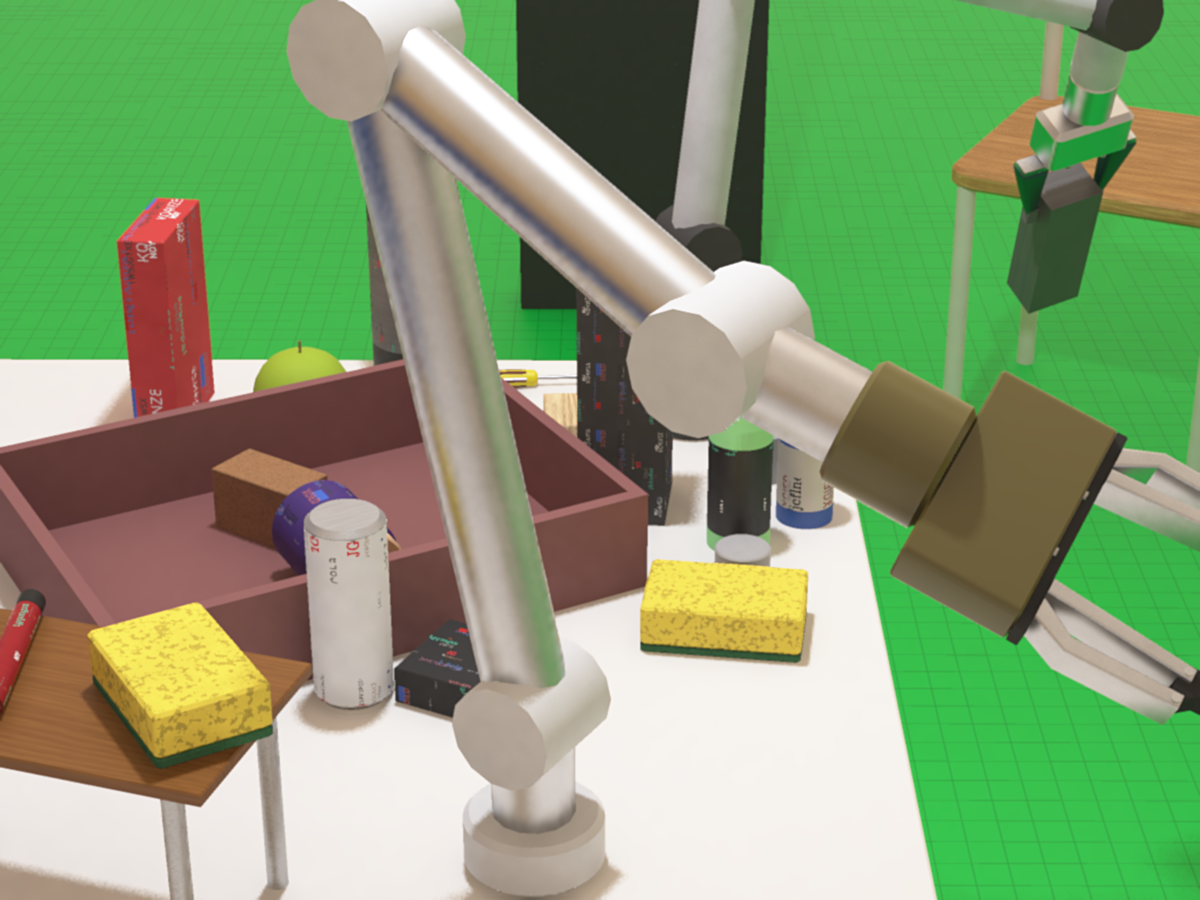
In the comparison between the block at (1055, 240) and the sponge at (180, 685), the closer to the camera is the sponge.
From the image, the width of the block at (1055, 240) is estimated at six centimetres.
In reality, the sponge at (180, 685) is eight centimetres wide.
